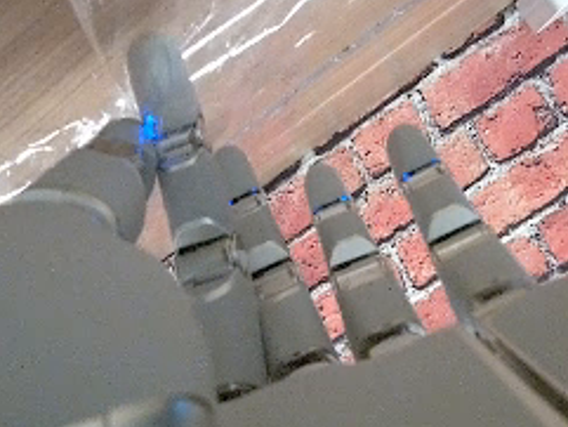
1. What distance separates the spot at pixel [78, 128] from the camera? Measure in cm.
25.6 cm
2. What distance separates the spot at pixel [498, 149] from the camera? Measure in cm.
68.1 cm
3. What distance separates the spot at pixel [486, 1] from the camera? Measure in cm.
58.6 cm
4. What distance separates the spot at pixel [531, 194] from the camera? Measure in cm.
67.6 cm
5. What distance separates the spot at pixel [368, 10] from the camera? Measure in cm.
38.2 cm
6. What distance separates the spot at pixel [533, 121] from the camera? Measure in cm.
68.0 cm
